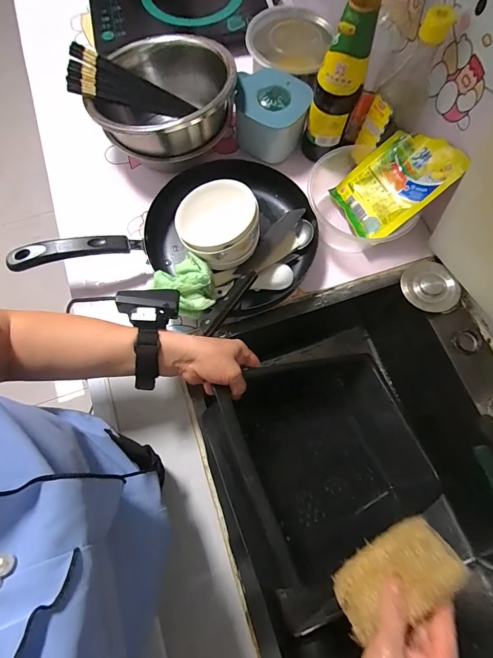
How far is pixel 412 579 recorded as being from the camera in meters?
0.31

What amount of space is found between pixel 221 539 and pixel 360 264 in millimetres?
432

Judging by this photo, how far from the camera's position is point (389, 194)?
0.53 metres

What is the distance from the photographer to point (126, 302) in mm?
390

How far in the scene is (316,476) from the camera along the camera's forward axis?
0.53 m

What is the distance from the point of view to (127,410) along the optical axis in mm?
490

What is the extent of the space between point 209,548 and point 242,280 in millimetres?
335

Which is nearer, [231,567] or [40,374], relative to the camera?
[40,374]

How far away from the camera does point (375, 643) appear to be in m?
0.29

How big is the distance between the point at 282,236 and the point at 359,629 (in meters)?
0.46

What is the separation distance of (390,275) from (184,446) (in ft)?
1.30

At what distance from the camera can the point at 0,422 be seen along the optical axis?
197 mm

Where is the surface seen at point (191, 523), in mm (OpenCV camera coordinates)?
(-69, 240, 456)

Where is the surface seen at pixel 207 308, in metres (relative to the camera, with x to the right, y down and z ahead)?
(-0.053, -0.029, 0.480)

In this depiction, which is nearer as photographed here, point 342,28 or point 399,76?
point 342,28

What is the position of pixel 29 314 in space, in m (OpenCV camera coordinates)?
(-0.224, -0.016, 0.362)

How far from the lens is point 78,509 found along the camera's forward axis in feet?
0.65

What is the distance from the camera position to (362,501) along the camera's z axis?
22.19 inches

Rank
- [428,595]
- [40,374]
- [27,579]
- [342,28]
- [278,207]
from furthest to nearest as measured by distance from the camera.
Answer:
[278,207], [342,28], [40,374], [428,595], [27,579]

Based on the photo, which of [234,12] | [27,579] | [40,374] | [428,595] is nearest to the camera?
[27,579]

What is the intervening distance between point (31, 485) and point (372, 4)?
56.5cm

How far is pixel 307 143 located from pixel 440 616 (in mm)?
620

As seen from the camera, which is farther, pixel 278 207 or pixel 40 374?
pixel 278 207
